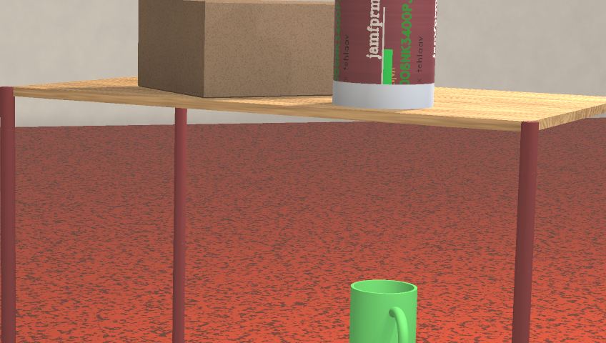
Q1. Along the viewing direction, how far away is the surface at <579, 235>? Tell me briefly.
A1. Looks like 2.25 m.

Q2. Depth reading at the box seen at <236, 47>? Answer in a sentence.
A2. I'd say 0.91 m.

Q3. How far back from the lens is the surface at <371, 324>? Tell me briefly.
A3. About 1.36 m.

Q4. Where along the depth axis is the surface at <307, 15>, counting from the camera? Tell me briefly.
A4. About 0.94 m.

